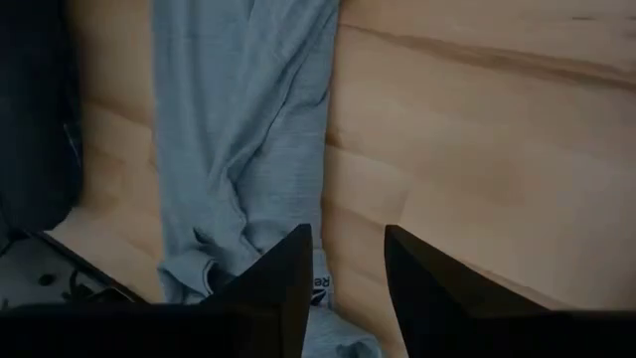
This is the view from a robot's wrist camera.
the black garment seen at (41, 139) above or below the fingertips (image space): above
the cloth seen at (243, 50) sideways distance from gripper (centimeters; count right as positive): -8
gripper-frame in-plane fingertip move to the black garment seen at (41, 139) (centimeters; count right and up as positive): [-30, -2]
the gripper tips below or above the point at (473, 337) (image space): above
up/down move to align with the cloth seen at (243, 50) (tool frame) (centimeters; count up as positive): 6
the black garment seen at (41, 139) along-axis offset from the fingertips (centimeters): 23
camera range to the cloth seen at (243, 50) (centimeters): 28
